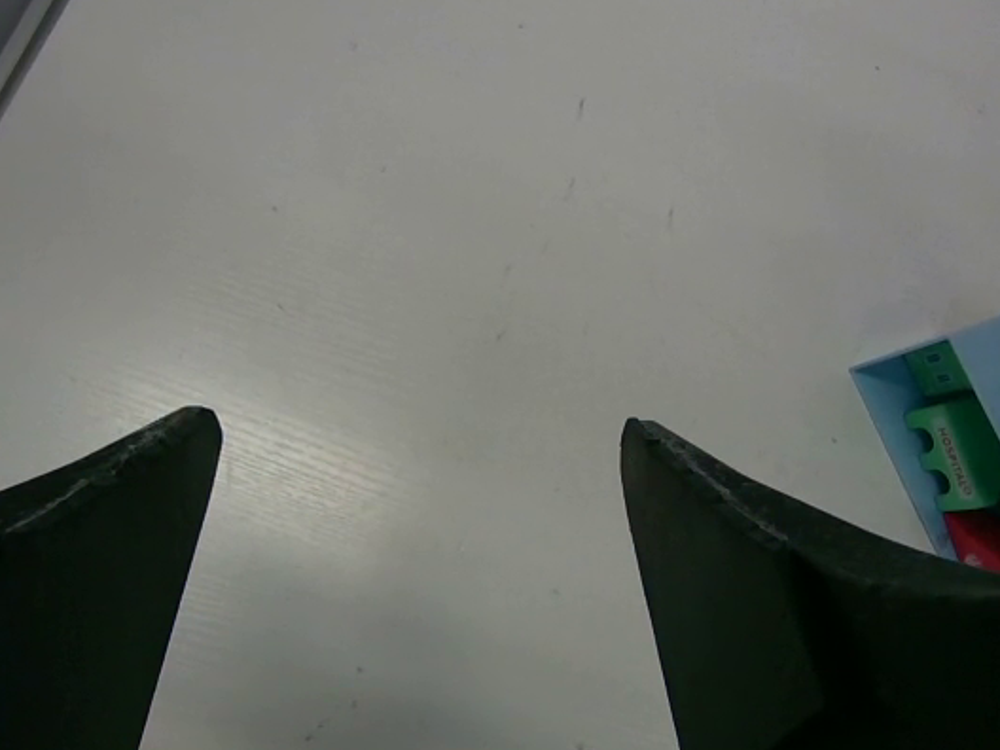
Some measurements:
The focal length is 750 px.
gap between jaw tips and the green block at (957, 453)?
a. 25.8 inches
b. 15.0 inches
b.
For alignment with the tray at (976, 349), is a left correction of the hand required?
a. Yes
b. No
b.
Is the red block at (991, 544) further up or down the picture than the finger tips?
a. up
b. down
b.
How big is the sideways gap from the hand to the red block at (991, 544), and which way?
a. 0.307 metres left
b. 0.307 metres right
b.
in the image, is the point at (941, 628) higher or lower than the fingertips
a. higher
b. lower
b.
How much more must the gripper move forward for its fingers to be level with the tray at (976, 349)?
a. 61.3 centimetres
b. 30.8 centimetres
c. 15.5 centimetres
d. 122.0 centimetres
c.
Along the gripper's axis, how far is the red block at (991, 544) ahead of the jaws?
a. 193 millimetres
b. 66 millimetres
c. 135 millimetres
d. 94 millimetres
d.
